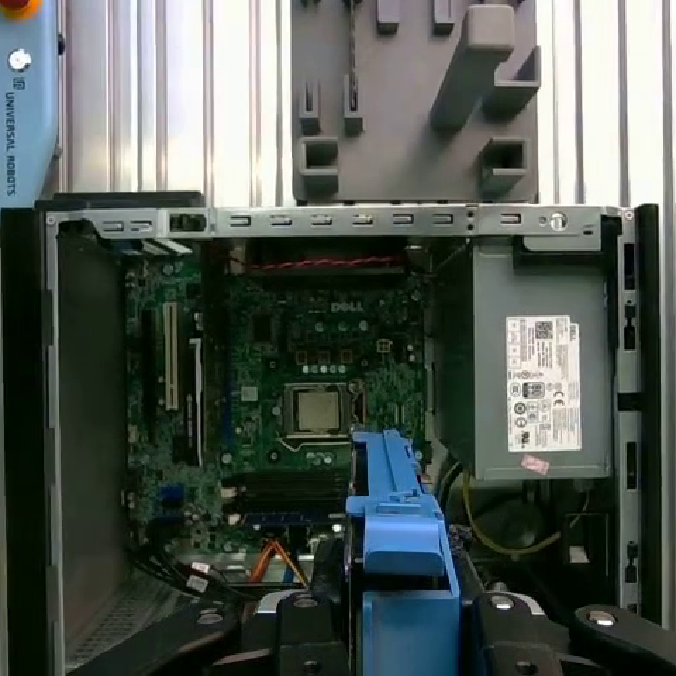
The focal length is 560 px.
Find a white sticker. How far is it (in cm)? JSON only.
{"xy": [542, 344], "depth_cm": 32.0}
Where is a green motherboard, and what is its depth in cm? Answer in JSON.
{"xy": [257, 372], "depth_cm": 45.6}
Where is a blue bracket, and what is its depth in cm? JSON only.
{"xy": [410, 623], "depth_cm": 12.3}
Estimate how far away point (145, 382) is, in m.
0.449
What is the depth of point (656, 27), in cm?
48.1
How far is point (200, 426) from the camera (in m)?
0.384
